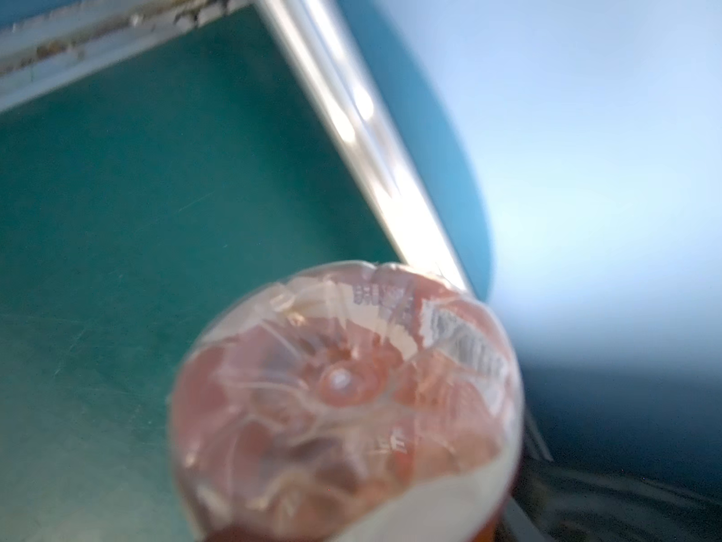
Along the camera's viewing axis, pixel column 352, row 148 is 24cm out.
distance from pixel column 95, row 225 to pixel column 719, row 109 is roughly 33cm
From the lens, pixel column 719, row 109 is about 13cm away.
